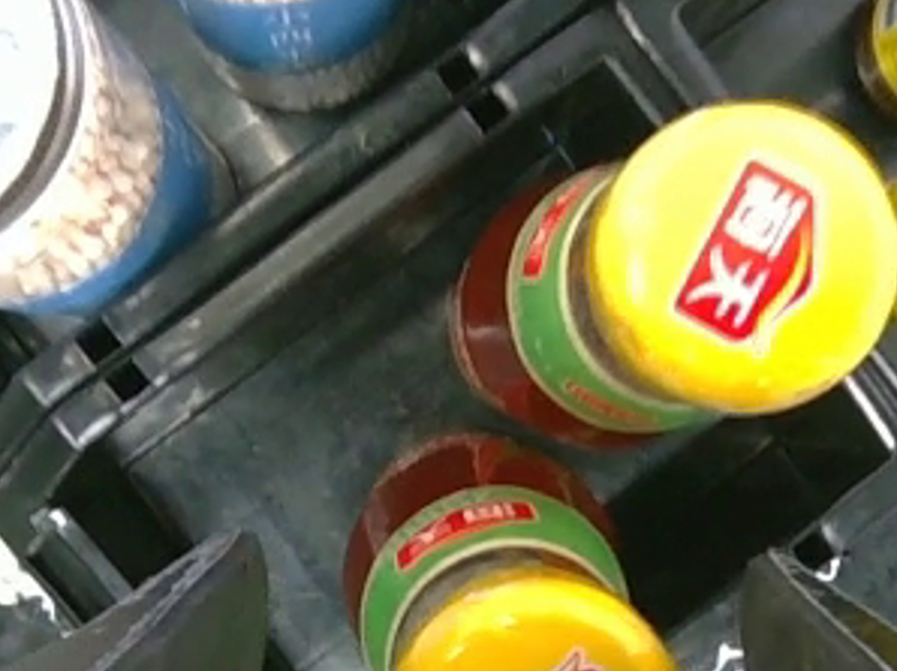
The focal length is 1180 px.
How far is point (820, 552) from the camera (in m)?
0.24
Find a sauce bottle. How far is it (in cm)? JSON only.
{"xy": [696, 278], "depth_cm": 12.2}
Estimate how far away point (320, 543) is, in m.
0.31
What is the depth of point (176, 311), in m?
0.23
